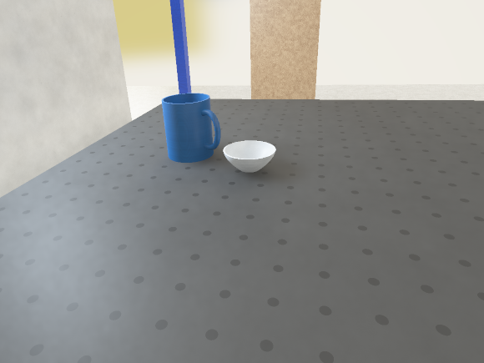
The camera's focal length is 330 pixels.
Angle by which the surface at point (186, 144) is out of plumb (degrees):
0°
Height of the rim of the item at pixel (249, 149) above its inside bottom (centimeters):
2.8 centimetres
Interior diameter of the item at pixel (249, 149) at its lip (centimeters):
8.0 centimetres
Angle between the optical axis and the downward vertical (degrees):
63°
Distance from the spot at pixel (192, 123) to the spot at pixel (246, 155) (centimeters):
10.7 centimetres
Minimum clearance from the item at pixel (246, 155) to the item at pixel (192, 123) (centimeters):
1.3 centimetres
